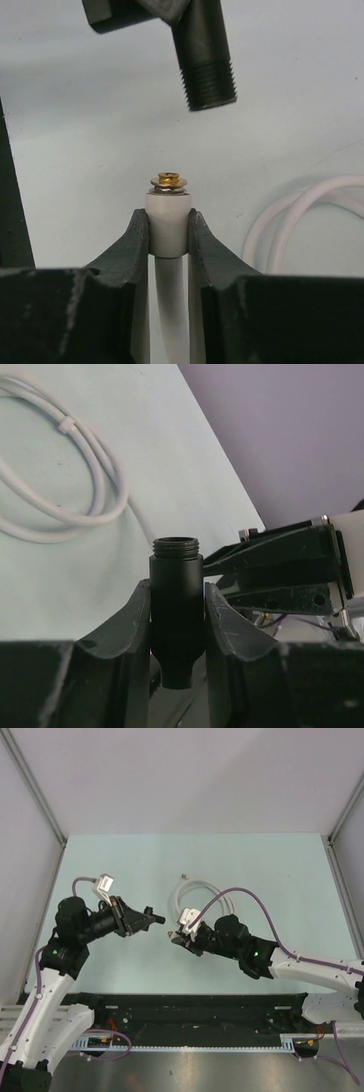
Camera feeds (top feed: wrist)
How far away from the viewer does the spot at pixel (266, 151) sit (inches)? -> Approximately 16.0 in.
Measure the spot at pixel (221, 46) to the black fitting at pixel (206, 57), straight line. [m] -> Roughly 0.007 m.
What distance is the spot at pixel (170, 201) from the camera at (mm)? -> Looks like 130 mm.
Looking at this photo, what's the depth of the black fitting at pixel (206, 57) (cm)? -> About 10.6 cm from the camera.
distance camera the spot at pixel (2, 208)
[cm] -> That's 31.5 cm.
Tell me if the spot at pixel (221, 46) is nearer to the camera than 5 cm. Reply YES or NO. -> NO
